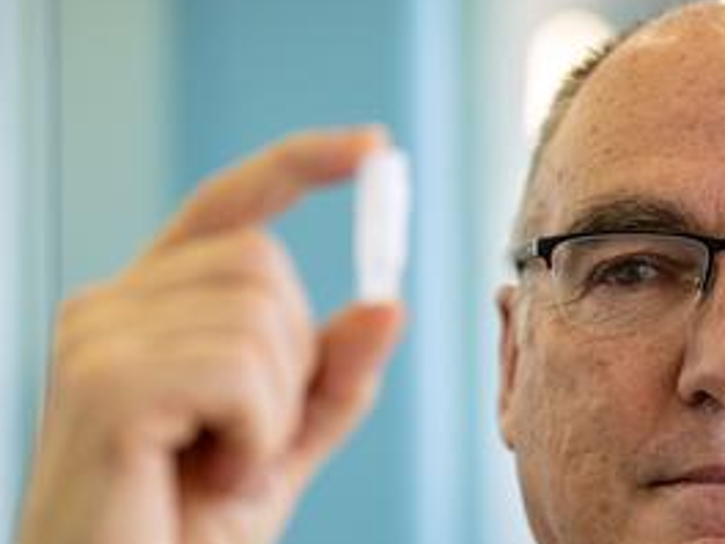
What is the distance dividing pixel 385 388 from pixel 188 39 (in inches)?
26.9

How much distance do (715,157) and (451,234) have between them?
9.53 ft

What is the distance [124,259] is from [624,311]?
1581 millimetres

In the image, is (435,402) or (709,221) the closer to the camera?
(709,221)

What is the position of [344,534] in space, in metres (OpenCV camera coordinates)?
(-0.03, 0.45, 3.04)

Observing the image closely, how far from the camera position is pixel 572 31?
21.7ft

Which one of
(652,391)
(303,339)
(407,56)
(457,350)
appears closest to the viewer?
(303,339)

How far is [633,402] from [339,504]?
1577 millimetres

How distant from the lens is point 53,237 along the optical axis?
3024 mm

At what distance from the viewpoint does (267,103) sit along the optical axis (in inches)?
120

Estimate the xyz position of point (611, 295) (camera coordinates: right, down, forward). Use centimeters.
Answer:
(22, 2, 159)

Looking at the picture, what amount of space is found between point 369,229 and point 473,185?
4833mm

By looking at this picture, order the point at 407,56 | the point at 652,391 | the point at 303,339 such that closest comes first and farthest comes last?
1. the point at 303,339
2. the point at 652,391
3. the point at 407,56

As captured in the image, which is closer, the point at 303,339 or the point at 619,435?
the point at 303,339

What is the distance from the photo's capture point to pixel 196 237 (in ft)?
3.32

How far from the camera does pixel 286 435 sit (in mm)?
981

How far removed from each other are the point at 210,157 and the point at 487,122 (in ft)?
9.71

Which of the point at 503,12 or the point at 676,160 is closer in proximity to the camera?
the point at 676,160

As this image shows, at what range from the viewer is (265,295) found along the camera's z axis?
0.96 meters

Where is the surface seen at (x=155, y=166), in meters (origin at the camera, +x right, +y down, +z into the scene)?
(-0.35, -0.18, 3.03)

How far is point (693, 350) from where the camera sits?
1500 mm

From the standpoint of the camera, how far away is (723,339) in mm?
1473

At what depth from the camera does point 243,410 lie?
94 centimetres
